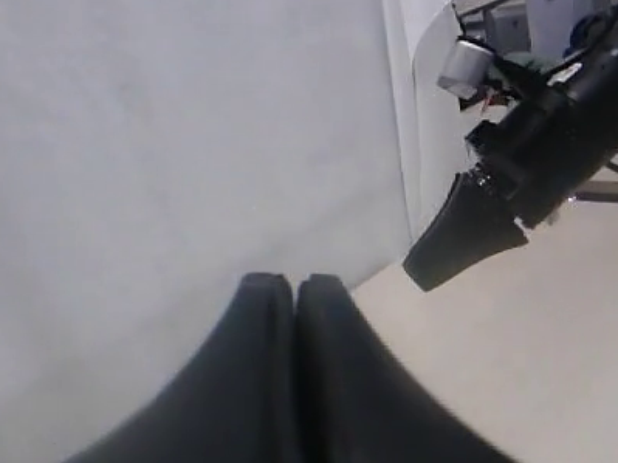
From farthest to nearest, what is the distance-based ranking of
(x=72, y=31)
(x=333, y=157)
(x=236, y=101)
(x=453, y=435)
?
(x=333, y=157) > (x=236, y=101) > (x=72, y=31) > (x=453, y=435)

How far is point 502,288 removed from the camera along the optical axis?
105.2cm

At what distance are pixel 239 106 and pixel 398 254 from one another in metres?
0.387

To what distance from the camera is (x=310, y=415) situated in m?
0.093

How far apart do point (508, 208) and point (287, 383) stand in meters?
0.411

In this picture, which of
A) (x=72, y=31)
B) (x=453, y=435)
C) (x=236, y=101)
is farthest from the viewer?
(x=236, y=101)

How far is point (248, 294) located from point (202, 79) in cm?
85.5

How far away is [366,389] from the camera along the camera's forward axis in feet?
0.275

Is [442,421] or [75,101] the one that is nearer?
[442,421]

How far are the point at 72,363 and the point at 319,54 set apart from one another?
0.523 metres

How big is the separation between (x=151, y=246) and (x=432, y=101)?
0.547m

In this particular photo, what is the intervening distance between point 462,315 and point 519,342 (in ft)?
0.354

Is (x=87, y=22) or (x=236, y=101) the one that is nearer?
(x=87, y=22)

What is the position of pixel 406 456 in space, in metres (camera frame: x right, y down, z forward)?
(0.009, 0.020, 0.070)

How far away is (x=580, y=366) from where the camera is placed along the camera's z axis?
846mm

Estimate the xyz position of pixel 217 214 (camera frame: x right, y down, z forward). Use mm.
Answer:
(-116, -22, 965)

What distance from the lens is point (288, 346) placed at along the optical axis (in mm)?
99

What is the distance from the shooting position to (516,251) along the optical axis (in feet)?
3.785

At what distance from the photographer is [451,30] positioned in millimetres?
1220

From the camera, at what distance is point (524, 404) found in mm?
804

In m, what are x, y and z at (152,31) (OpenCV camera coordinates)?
(-0.184, -0.234, 0.876)

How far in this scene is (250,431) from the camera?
0.240 feet

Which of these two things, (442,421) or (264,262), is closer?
(442,421)
